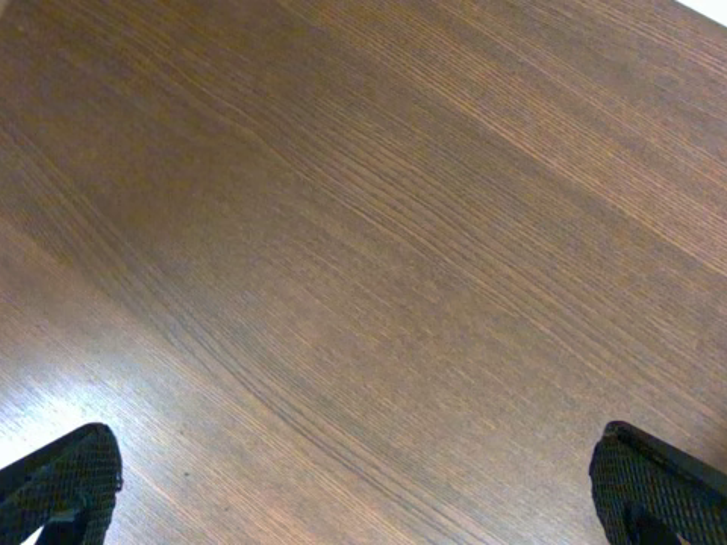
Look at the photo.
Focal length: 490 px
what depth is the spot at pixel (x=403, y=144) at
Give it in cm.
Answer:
37.6 cm.
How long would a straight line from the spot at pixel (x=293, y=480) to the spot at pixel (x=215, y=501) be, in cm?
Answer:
6.5 cm.
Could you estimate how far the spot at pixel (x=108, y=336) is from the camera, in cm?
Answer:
40.1 cm.
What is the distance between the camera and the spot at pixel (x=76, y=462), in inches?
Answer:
3.2 in.
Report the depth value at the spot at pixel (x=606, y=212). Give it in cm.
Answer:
35.2 cm.
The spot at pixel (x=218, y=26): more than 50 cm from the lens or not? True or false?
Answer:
False.
